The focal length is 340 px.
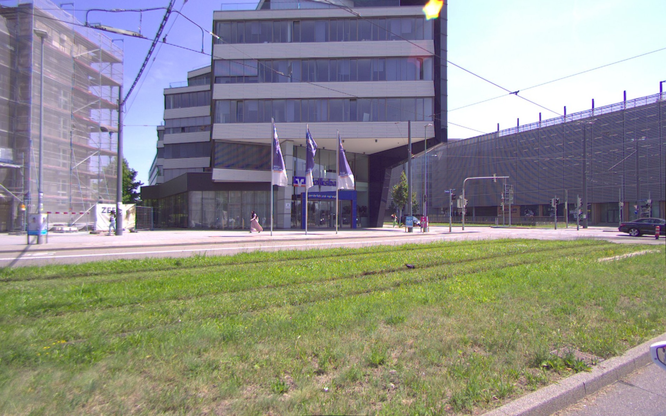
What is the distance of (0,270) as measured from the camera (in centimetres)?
775

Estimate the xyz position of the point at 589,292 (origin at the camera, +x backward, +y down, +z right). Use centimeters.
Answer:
(-595, 138, 443)

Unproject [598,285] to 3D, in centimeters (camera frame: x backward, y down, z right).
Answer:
(-631, 133, 486)

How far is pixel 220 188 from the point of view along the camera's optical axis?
3511cm

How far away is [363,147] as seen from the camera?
37.5 metres

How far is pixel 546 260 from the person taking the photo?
986cm

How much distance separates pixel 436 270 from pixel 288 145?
1046 inches

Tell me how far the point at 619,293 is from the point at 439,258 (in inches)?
182

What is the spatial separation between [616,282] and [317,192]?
2827cm

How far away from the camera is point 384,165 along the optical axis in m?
37.7

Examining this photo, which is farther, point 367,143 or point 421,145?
point 367,143

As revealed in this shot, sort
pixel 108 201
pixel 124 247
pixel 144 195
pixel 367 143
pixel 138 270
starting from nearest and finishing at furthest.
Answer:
1. pixel 138 270
2. pixel 124 247
3. pixel 108 201
4. pixel 367 143
5. pixel 144 195

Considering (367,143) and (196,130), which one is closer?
(367,143)

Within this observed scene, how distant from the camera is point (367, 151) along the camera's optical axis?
39.4 metres

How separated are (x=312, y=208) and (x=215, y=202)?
11431 millimetres

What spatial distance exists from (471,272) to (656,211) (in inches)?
3092

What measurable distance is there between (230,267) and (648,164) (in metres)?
82.3

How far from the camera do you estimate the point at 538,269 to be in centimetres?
766

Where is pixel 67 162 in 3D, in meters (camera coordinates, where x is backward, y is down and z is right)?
(-26.93, -3.65, -21.12)

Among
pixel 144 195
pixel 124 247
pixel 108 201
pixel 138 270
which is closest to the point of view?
pixel 138 270

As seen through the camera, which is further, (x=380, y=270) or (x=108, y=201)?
(x=108, y=201)

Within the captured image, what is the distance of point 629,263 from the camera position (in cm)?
951

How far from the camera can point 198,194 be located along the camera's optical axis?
35327 mm
